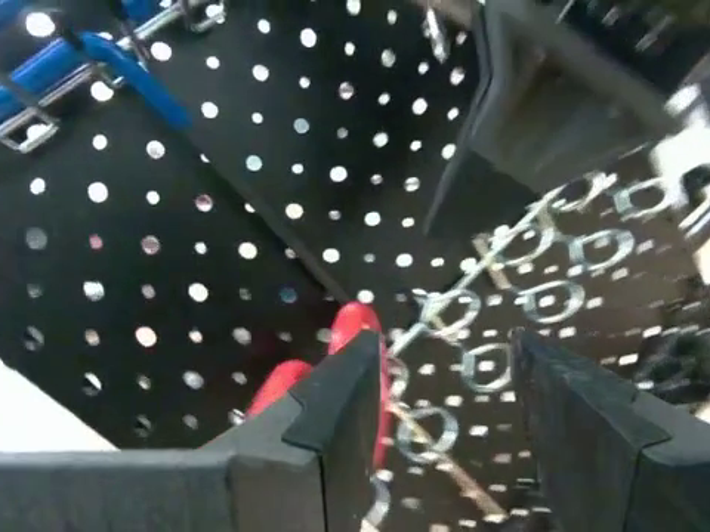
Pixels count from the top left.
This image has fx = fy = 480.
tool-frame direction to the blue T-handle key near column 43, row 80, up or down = up
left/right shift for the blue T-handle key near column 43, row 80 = left: 12 cm
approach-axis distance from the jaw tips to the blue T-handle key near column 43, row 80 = 6 cm
